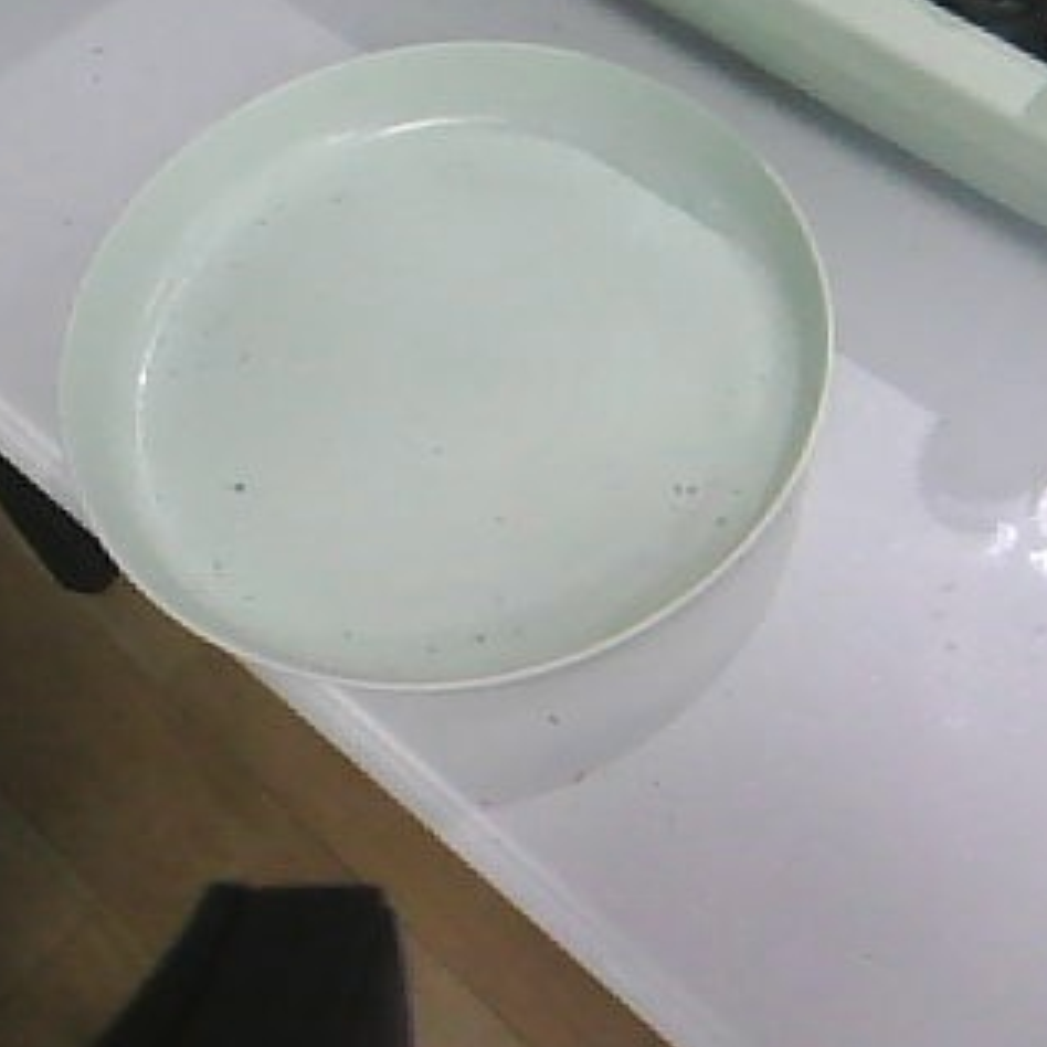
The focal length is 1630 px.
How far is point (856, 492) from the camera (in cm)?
39.5
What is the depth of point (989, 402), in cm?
40.5
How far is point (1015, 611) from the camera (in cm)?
38.0
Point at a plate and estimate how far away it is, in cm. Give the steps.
Position in the image: (442, 382)
Edge pixels: (82, 487), (811, 244)
Apparent size = √((811 - 82)² + (487 - 244)²) = 768 px
Physical size ≈ 18.3 cm
Distance = focal length · physical size / apparent size = 1630 · 18.3 / 768 = 38.8 cm
